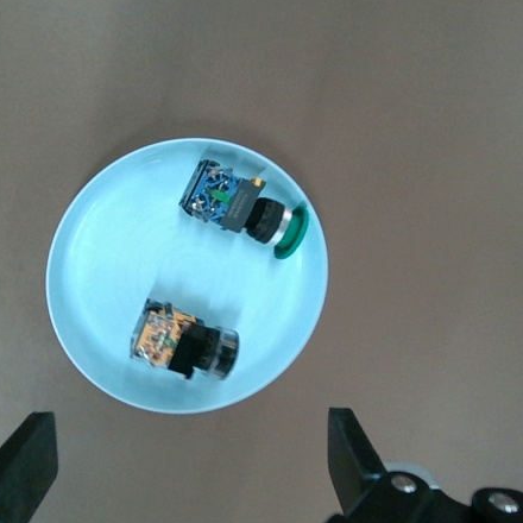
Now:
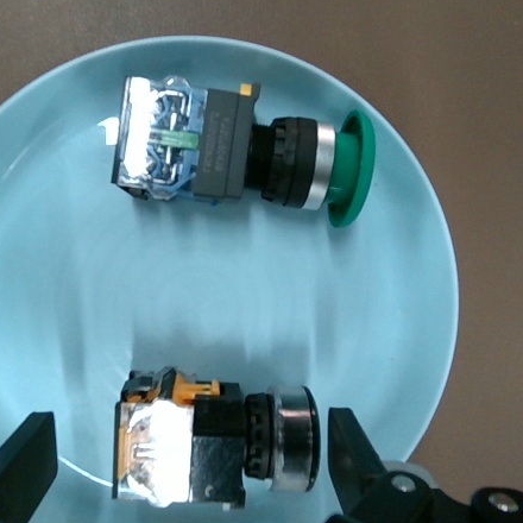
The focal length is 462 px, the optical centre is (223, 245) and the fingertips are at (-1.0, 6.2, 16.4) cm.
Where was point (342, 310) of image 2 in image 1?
[264, 299]
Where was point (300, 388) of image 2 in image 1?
[233, 331]
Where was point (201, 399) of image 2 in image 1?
[186, 322]
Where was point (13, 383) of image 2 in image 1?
[83, 284]
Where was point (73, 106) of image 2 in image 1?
[169, 154]
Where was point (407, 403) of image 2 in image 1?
[279, 354]
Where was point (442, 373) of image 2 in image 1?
[299, 346]
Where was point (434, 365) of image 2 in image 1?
[297, 340]
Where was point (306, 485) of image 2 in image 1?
[223, 377]
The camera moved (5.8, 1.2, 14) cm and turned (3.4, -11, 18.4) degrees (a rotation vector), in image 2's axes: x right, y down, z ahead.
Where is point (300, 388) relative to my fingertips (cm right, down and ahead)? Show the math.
In image 1: (233, 331)
Lens distortion: small
Without the rotation = (233, 331) rotated by (-3.4, 11, -18.4) degrees = (355, 340)
Disparity in x = 355 - 300 = 55 px
Pixels from centre = 355 - 223 = 132 px
Depth = (focal length · move right - pixels from centre · move ahead) / disparity = (462 · 5.8 - 132 · 14) / 55 = (2679.6 - 1848) / 55 = 831.6 / 55 = 15.1 cm
Right of the camera = (x - centre x) · depth / focal length = (300 - 223) · 15.1 / 462 = 2.5 cm
Down from the camera = (y - centre y) · depth / focal length = (388 - 245) · 15.1 / 462 = 4.7 cm
Offset = (right, down, depth) - fingertips = (2.5, 4.7, 15.1) - (-1.0, 6.2, 16.4) = (3.5, -1.5, -1.3) cm
Between the fingers? maybe
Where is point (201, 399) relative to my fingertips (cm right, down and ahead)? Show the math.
In image 1: (186, 322)
Lens distortion: small
Without the rotation = (186, 322) rotated by (-3.4, 11, -18.4) degrees = (305, 344)
Disparity in x = 305 - 201 = 104 px
Pixels from centre = 305 - 223 = 82 px
Depth = (focal length · move right - pixels from centre · move ahead) / disparity = (462 · 5.8 - 82 · 14) / 104 = (2679.6 - 1148) / 104 = 1531.6 / 104 = 14.7 cm
Right of the camera = (x - centre x) · depth / focal length = (201 - 223) · 14.7 / 462 = -0.7 cm
Down from the camera = (y - centre y) · depth / focal length = (399 - 245) · 14.7 / 462 = 4.9 cm
Offset = (right, down, depth) - fingertips = (-0.7, 4.9, 14.7) - (-1.0, 6.2, 16.4) = (0.3, -1.3, -1.7) cm
Between the fingers? maybe
